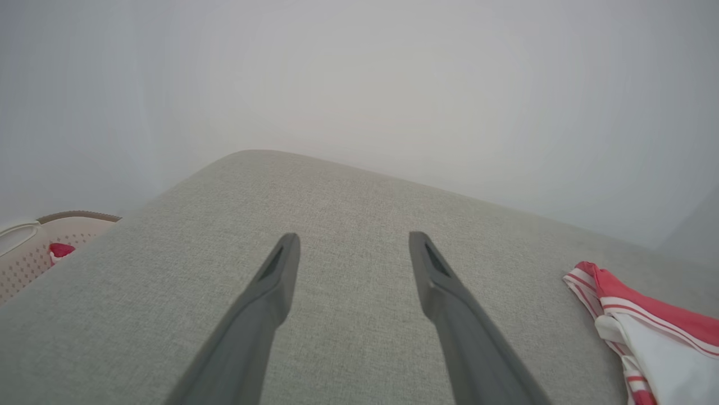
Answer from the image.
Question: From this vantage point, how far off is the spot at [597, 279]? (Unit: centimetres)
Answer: 26.9cm.

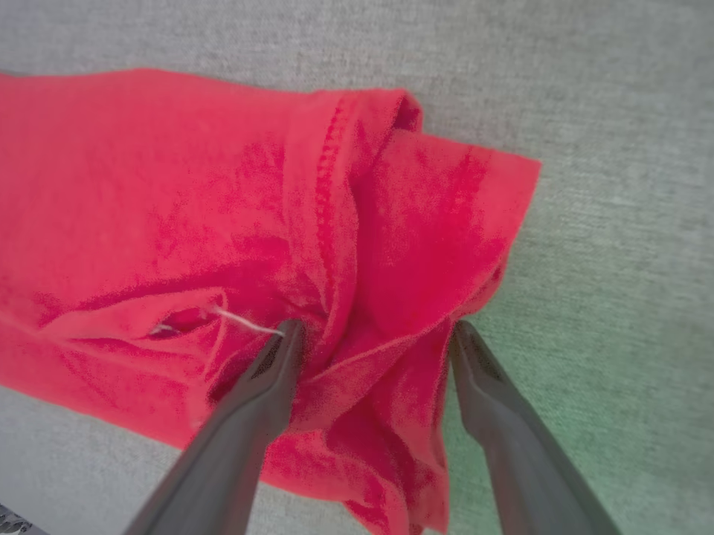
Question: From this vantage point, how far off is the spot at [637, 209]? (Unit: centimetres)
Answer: 9.2cm.

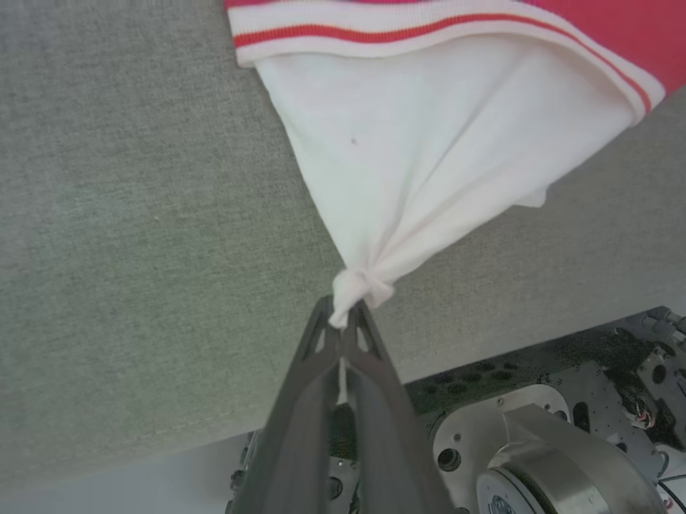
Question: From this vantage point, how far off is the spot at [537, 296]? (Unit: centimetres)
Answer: 15.8cm.

